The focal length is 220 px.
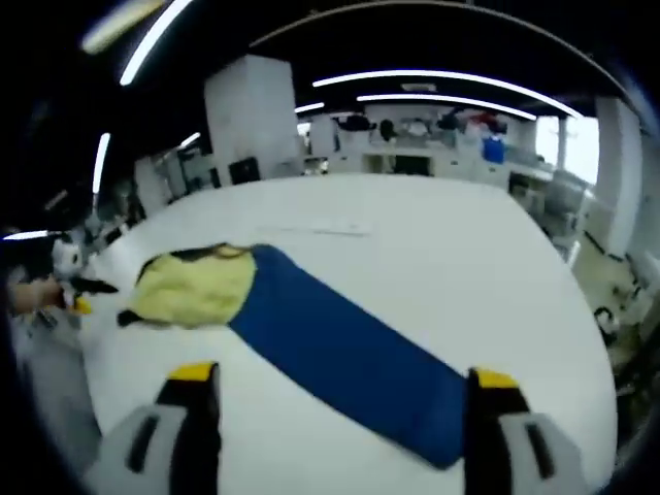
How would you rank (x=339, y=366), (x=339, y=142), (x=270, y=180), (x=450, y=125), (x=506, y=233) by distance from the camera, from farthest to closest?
(x=450, y=125) > (x=339, y=142) > (x=270, y=180) > (x=506, y=233) > (x=339, y=366)

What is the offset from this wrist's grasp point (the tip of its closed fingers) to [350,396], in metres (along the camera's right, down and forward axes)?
(-0.001, 0.063, 0.045)

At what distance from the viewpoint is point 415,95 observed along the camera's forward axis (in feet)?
14.119

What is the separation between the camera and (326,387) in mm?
183

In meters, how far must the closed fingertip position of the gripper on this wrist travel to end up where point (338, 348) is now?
0.099

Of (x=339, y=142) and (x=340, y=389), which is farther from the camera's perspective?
(x=339, y=142)

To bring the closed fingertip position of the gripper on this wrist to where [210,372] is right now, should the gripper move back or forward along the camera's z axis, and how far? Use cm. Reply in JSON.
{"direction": "back", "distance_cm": 4.2}

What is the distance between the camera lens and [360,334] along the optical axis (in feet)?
0.765

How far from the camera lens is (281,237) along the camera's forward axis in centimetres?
47.5

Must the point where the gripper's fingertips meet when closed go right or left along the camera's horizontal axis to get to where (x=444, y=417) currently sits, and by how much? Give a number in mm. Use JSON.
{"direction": "right", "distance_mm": 81}

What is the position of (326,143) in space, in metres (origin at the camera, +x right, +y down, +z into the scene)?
(-0.146, -1.424, 2.202)

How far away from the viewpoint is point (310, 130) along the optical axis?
7.027 feet

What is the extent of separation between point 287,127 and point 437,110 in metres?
4.615

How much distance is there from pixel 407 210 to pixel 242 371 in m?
0.503

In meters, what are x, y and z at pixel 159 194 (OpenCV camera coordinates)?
(-4.843, -1.966, 4.074)

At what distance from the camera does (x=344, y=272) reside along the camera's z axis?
0.335 meters

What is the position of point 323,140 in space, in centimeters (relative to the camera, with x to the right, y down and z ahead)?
(-18.2, -146.1, 218.7)

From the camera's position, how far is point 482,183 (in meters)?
1.701

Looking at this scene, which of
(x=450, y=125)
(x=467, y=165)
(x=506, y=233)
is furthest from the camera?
(x=450, y=125)

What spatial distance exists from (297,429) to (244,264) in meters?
0.301

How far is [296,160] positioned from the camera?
249.2 cm

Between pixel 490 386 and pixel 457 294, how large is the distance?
0.214m

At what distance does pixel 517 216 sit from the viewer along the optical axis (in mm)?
468

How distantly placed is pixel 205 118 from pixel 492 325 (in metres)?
3.903

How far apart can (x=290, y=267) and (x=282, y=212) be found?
0.323 metres

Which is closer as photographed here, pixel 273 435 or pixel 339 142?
pixel 273 435

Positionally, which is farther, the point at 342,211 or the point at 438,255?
the point at 342,211
